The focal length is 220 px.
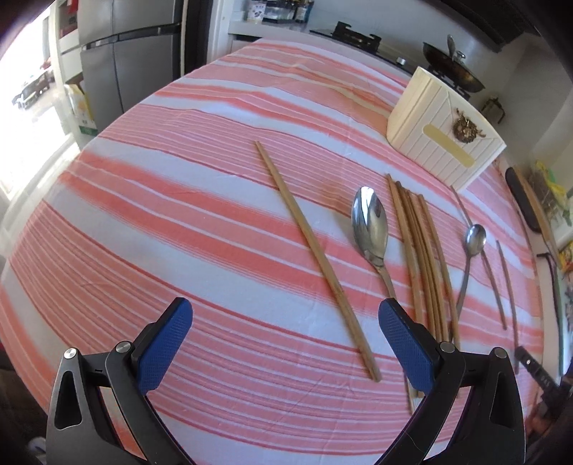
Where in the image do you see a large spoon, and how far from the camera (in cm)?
(371, 229), 16.6 cm

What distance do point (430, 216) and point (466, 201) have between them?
0.146 meters

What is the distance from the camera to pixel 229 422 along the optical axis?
0.093m

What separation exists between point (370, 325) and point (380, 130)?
0.283 meters

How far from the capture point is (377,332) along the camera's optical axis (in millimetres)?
141

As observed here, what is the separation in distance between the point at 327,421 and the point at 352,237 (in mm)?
142

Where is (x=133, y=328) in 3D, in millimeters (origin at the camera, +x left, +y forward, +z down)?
(96, 106, 58)

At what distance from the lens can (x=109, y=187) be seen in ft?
0.490

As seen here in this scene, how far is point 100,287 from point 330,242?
0.580 feet

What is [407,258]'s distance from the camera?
179mm

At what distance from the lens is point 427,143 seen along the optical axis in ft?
0.778

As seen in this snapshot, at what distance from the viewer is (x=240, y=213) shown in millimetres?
165

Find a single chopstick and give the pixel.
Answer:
[322, 257]

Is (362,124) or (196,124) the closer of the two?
(196,124)

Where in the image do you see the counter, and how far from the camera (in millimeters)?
[179, 222], 150 millimeters

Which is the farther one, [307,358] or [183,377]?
[307,358]

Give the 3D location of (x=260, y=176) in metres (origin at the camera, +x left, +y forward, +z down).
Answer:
(0.021, 0.188, -0.053)

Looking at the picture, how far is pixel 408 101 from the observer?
0.228 meters

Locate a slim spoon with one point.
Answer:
[475,240]

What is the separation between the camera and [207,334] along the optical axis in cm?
11.9
